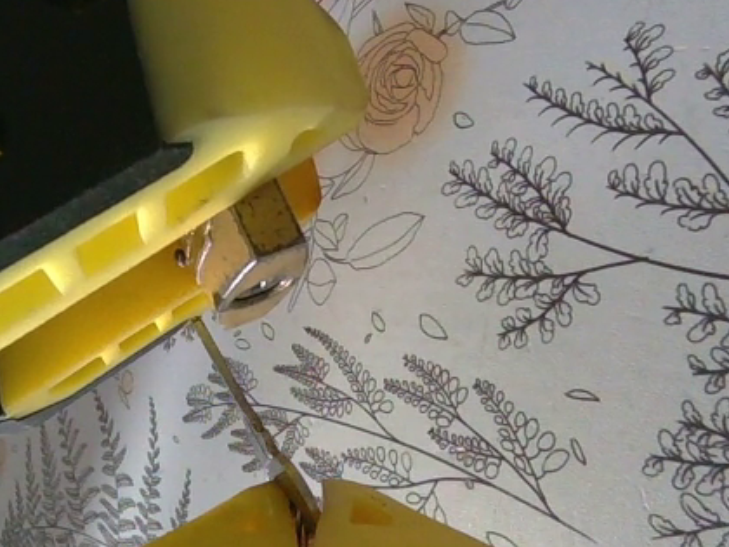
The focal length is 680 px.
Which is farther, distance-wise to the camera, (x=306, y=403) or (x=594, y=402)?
(x=306, y=403)

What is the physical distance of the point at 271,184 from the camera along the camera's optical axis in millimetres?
84

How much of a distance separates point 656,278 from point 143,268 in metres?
0.073

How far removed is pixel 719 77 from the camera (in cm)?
9.3

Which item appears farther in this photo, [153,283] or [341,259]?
[341,259]

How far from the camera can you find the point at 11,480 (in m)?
0.271

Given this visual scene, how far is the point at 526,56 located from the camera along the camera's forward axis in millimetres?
114

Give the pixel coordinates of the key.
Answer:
(247, 408)

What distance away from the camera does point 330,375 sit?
140 mm

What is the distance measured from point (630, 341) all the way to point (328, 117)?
0.053 meters

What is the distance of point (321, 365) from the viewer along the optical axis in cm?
14.2

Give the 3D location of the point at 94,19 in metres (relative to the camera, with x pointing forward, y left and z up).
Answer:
(0.060, 0.025, 0.024)

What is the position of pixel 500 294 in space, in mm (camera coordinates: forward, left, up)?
(114, -22, -3)

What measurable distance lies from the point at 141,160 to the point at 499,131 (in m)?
0.074

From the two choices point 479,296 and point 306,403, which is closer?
point 479,296

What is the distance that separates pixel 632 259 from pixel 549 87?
0.101 ft

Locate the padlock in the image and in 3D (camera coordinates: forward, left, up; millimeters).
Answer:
(254,259), at (81, 13, 2)

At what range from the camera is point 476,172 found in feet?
0.391

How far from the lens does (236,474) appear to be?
0.522ft
